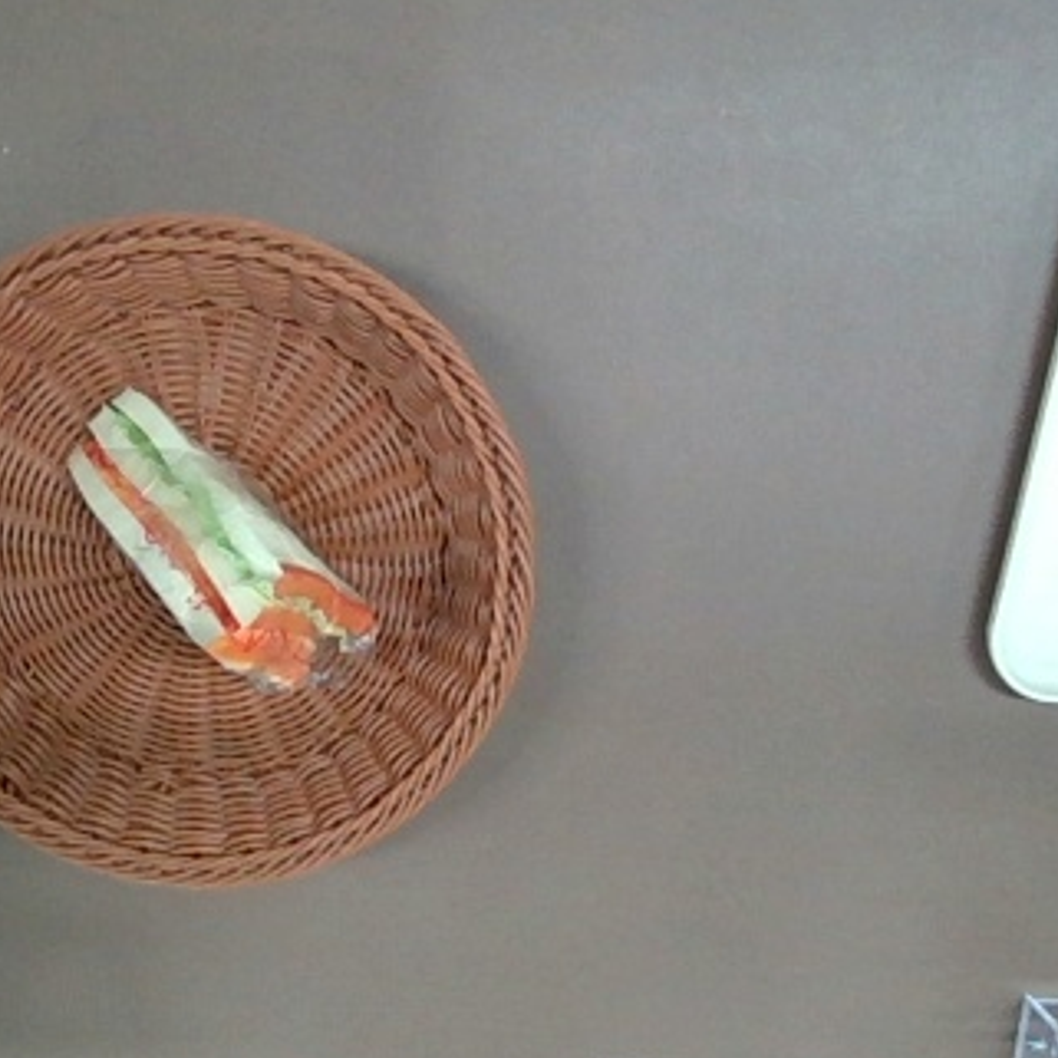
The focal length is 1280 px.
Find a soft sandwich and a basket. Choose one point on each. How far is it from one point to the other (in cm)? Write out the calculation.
Soft sandwich: pixel (219, 538), depth ≈ 49.8 cm
Basket: pixel (8, 739), depth ≈ 58.3 cm
Difference across the image ≈ 14.1 cm
Depth difference = 58.3 - 49.8 = 8.5 cm
Straight-line distance = √(difference across the image² + depth difference²) = √(14.1² + 8.5²) = 16.5 cm
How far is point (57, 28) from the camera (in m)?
0.554
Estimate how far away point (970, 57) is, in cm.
56.1
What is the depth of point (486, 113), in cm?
56.3
